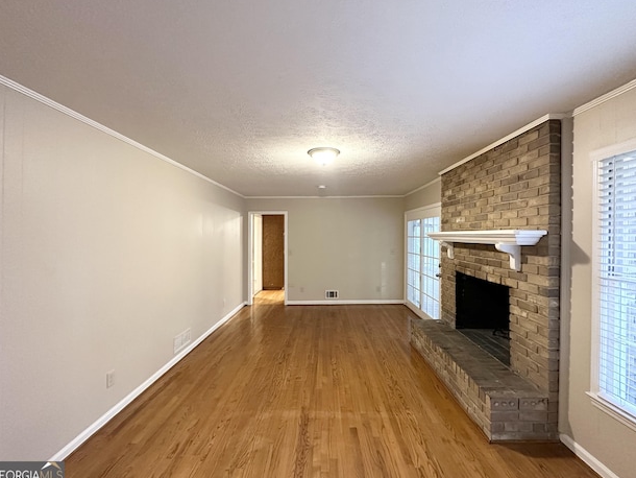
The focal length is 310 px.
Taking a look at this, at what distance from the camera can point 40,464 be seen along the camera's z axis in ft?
6.27

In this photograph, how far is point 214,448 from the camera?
2.20 m

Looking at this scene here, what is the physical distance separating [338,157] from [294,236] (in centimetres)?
349

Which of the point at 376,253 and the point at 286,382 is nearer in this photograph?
the point at 286,382

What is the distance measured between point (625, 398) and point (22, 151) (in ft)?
12.4

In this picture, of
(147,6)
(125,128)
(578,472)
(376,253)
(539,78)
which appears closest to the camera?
(147,6)

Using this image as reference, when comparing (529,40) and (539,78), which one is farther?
(539,78)

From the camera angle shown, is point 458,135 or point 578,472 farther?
point 458,135

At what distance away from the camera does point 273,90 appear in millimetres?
1761

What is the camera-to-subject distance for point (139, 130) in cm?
250

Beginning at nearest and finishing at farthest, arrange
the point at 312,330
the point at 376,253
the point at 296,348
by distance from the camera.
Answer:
the point at 296,348 < the point at 312,330 < the point at 376,253

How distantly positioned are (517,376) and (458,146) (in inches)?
81.1

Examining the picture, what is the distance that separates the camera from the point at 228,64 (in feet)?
4.93

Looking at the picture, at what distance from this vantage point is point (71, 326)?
2.15 m

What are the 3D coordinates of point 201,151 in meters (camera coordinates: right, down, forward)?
(-1.16, -0.87, 3.09)

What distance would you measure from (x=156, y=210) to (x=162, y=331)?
4.25ft

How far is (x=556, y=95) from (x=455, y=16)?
3.76 feet

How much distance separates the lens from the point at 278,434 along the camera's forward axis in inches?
92.0

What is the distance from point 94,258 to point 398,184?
4.21 m

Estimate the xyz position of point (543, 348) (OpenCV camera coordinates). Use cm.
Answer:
(166, 80, 224)

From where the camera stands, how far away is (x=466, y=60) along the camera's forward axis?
4.77 feet

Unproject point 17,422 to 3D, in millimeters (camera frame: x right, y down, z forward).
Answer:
(-1680, 1022, 1765)

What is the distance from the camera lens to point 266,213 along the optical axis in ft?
21.8
